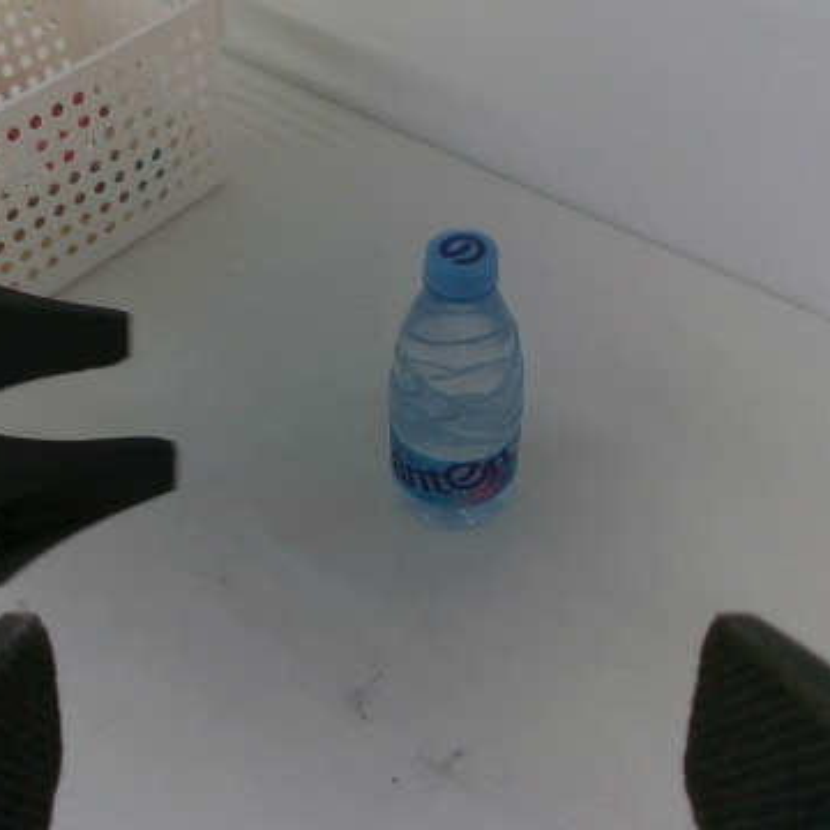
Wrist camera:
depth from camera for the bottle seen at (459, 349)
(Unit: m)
0.447

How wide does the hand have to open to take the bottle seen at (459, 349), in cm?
5.9

